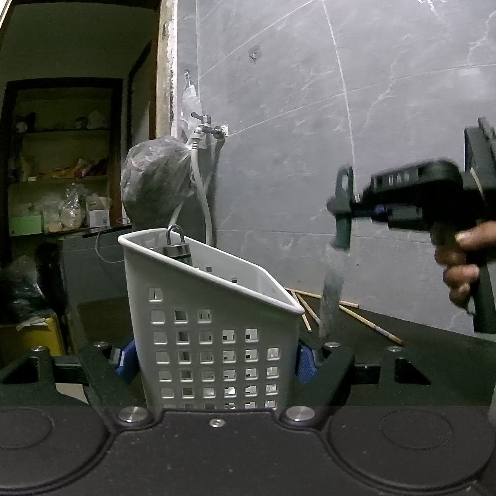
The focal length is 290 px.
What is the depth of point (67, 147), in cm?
179.3
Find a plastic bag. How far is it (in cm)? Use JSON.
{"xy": [155, 181], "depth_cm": 75.3}
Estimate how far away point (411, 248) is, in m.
0.42
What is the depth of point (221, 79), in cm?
82.3
